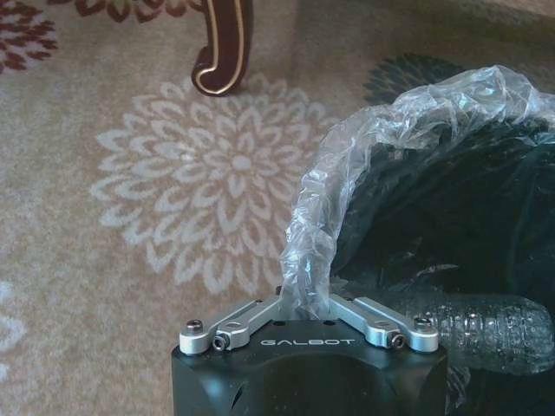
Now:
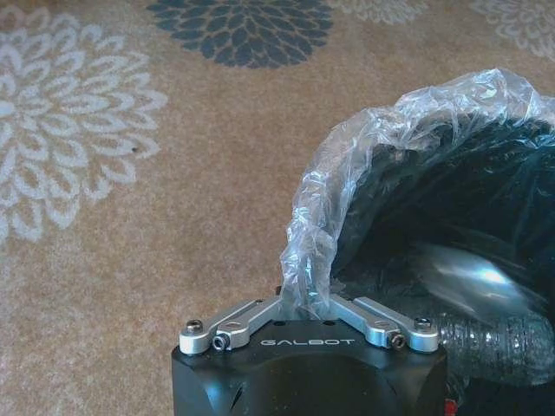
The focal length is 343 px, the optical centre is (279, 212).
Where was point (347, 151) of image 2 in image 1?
moved
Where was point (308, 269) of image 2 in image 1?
moved
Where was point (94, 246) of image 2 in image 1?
hidden
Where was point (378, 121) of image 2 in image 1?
moved
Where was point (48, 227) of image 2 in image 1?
[262, 285]
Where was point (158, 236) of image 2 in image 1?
hidden
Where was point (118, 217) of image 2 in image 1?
hidden
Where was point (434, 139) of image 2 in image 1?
moved
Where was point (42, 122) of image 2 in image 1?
[270, 183]
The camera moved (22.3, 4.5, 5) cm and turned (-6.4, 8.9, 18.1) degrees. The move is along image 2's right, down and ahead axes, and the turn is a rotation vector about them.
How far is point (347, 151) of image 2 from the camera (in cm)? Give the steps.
In image 1: it moved, so can't triangulate
Depth ≈ 16.4 cm
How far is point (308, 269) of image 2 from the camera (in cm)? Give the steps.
In image 1: it moved, so can't triangulate
Depth ≈ 15.4 cm
